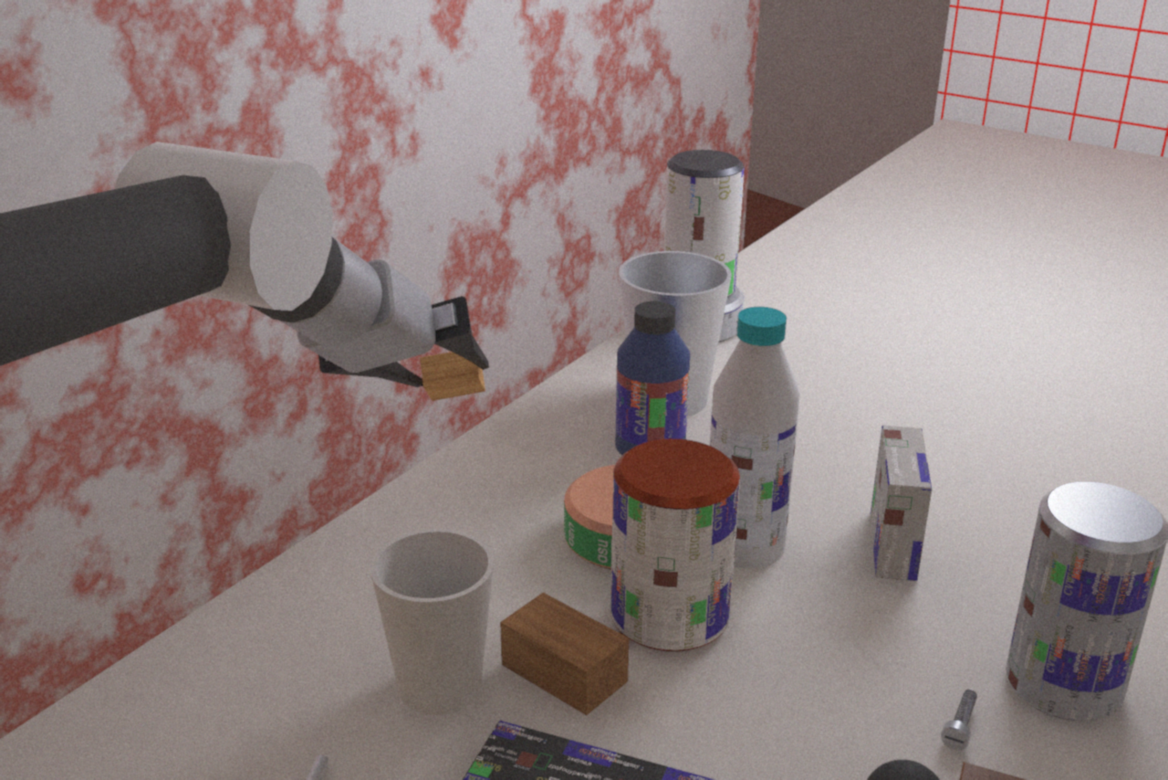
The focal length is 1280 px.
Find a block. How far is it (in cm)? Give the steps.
Pixel: (450, 376)
Edge pixels: (423, 379), (481, 369)
Apparent size = sqrt((481 - 423)**2 + (379 - 369)**2) = 59 px
Physical size ~ 4.0 cm
Distance = focal length * physical size / apparent size = 1280 * 4.0 / 59 = 86.8 cm
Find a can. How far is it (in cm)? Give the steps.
Pixel: (673, 543)
Edge pixels: (672, 651), (677, 438)
Apparent size = sqrt((677 - 672)**2 + (651 - 438)**2) = 213 px
Physical size ~ 12.7 cm
Distance = focal length * physical size / apparent size = 1280 * 12.7 / 213 = 76.3 cm
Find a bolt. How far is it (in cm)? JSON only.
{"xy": [958, 727], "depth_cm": 69.5}
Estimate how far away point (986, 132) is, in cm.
170.4
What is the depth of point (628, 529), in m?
0.741
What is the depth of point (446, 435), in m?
1.505
